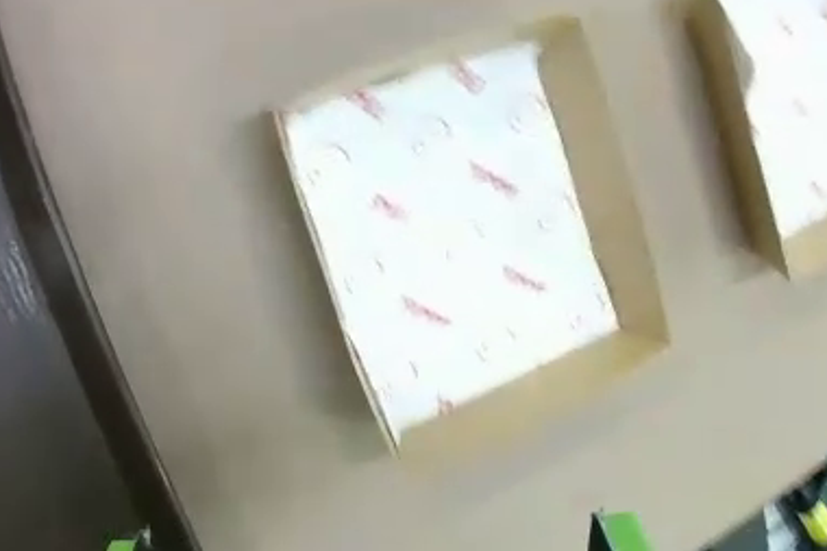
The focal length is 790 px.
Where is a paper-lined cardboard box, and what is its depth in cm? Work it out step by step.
Position in the image: (468, 197)
Opposite edges: (423, 52), (535, 425)
Span in pixels = sqrt((535 - 423)**2 + (425 - 52)**2) = 389 px
Real span ~ 15.5 cm
Depth = focal length * real span / span in pixels = 790 * 15.5 / 389 = 31.5 cm
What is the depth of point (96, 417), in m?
0.277
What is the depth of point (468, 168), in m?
0.316
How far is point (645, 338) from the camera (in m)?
0.332
